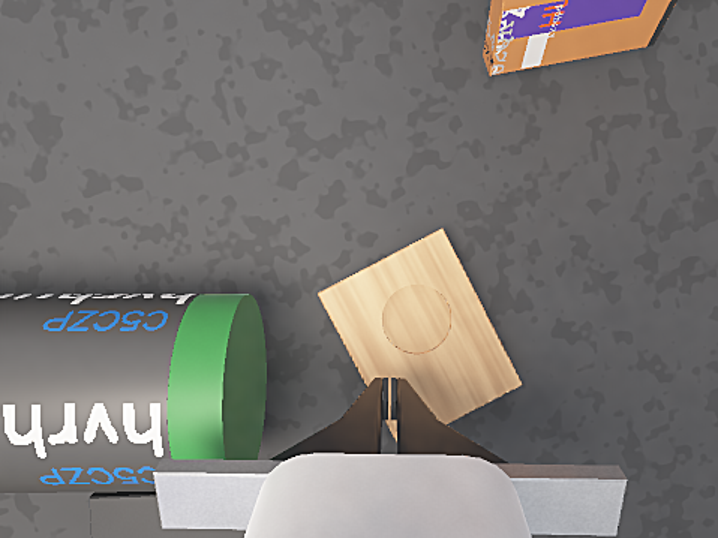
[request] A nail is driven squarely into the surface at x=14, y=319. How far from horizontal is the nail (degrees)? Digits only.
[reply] 36
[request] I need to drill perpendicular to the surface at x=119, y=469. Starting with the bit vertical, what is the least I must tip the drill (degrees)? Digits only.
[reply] 32
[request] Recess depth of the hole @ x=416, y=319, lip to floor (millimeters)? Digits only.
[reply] 3
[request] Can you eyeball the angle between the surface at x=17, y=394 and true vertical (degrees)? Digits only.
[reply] 78
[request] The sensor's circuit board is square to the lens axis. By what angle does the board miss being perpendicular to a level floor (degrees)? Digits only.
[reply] 89
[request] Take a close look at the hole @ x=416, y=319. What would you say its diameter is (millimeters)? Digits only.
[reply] 27
